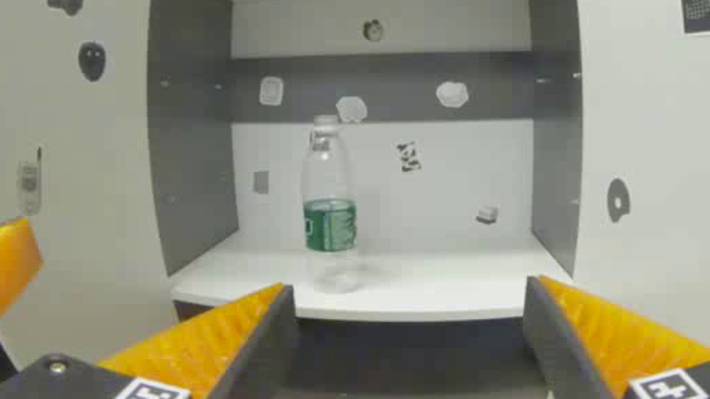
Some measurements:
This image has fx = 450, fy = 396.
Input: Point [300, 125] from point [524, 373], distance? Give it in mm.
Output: About 575 mm
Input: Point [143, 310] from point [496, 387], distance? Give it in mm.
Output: About 492 mm
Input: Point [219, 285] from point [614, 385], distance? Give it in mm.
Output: About 504 mm
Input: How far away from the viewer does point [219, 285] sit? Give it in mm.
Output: About 527 mm
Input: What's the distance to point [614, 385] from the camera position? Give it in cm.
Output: About 8.2 cm
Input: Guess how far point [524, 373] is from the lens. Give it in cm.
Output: About 61.4 cm
